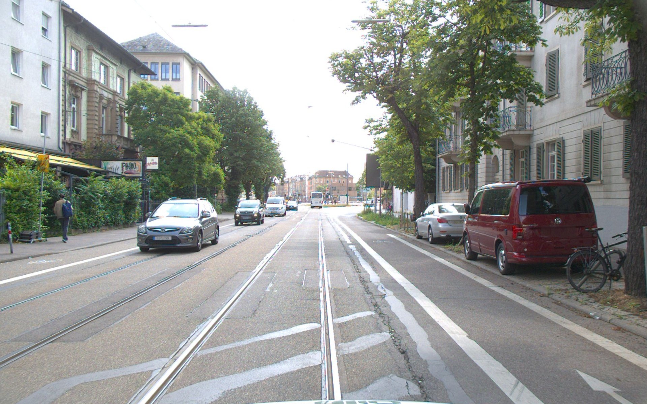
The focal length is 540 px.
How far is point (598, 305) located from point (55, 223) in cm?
2268

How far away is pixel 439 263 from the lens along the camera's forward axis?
45.5 ft

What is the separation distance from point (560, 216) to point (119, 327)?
874 cm

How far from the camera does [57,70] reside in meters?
34.6

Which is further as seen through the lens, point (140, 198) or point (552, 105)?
point (140, 198)

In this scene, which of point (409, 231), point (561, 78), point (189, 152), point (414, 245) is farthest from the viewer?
point (189, 152)

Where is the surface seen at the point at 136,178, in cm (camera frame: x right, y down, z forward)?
(-1232, -124, 3483)

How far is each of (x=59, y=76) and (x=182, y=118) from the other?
31.4 feet

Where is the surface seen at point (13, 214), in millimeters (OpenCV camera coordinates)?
(-11173, 526, 19279)

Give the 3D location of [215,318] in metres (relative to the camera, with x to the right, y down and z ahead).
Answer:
(-1.47, 1.48, 7.05)

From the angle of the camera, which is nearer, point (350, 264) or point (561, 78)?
point (350, 264)

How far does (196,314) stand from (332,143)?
3845cm

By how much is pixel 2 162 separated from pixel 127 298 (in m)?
20.1

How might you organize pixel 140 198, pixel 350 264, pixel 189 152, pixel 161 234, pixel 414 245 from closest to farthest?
pixel 350 264 < pixel 161 234 < pixel 414 245 < pixel 140 198 < pixel 189 152

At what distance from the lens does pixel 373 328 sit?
260 inches

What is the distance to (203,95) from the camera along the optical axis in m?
78.6

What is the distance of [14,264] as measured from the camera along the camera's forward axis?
539 inches

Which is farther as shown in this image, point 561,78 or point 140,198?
point 140,198

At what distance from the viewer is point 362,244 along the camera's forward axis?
19581 millimetres

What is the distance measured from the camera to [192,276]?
35.5 feet

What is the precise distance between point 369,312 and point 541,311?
8.32 ft

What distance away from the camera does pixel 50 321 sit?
22.0 ft

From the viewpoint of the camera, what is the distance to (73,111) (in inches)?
1504
